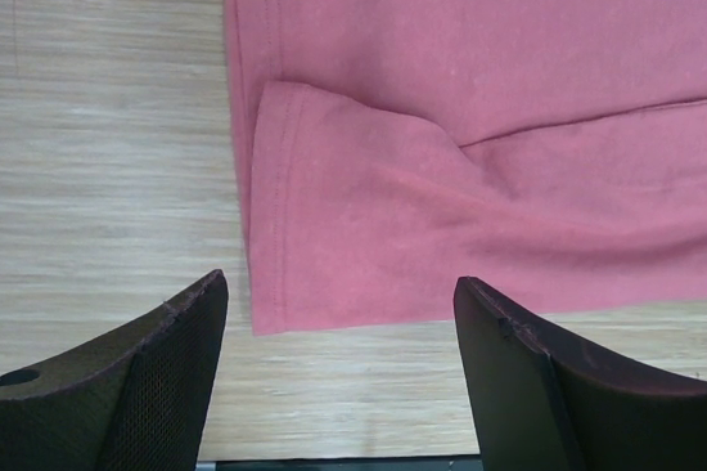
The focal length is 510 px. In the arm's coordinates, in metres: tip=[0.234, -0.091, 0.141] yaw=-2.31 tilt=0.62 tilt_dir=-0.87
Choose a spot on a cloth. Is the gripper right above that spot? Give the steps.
Cloth: at (513, 98)
Where the gripper would land: (325, 192)
Offset right in the image: about 0.101 m
Offset up in the image: about 0.050 m
Image right, in the arm's axes = (cos(yaw), sin(yaw)) = (cos(-2.31), sin(-2.31)) = (-0.674, -0.739)
Image up, in the arm's axes = (-sin(yaw), cos(yaw)) = (0.739, -0.674)
Move = offset right * image right + offset up * image up = 0.101 * (-0.674, -0.739) + 0.050 * (0.739, -0.674) = (-0.031, -0.108) m
Target = tip + move = (0.234, -0.091) + (-0.031, -0.108) = (0.203, -0.199) m
Distance to move = sqrt((-0.031)^2 + (-0.108)^2) = 0.112 m
Lined up (within 0.02 m)? 0.112 >= 0.02, so no
